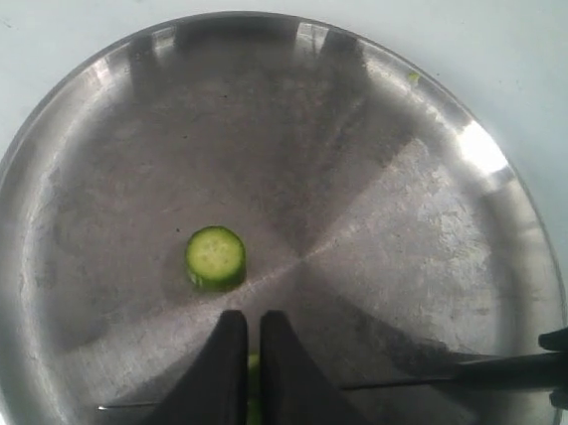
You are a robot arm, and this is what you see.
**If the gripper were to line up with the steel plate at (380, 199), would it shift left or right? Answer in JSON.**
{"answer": "right"}

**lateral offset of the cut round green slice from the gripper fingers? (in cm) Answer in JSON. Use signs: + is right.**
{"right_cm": -1.5}

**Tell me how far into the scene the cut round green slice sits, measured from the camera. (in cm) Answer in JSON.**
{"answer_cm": 20.3}

